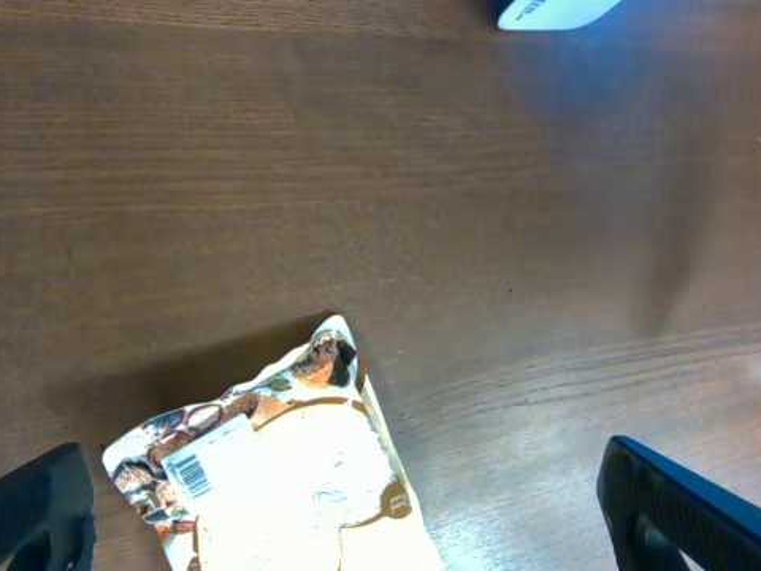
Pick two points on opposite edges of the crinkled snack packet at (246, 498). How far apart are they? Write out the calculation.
Real size ≈ 14.2 cm
Endpoints: (159, 533), (390, 441)
Size in the image = √((390 − 159)² + (533 − 441)²) = 249 px
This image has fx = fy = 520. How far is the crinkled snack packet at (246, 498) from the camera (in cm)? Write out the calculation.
Depth = focal length × real size ÷ size in the image = 520 × 14.2 ÷ 249 = 29.7 cm
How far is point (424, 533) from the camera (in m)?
0.335
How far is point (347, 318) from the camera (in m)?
0.331
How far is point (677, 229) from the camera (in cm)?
43.2
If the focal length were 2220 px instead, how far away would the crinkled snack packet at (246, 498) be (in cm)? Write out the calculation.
Depth = focal length × real size ÷ size in the image = 2220 × 14.2 ÷ 249 = 126.6 cm
